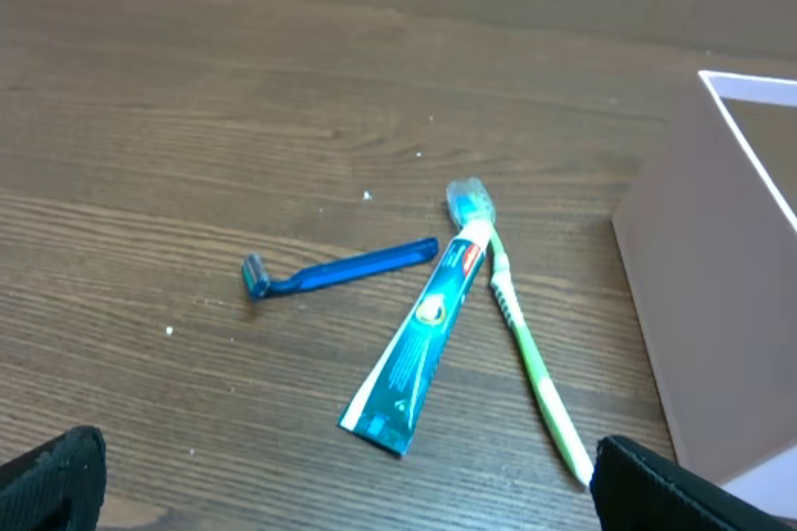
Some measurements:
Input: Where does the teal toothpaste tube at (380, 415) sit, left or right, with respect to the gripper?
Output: right
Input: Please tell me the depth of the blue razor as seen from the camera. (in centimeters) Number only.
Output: 29
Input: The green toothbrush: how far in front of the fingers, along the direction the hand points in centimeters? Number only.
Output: 23
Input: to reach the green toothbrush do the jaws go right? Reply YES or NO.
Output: YES
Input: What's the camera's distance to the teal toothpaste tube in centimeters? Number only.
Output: 22
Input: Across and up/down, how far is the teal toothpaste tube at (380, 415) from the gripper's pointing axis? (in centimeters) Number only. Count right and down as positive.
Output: [1, 8]
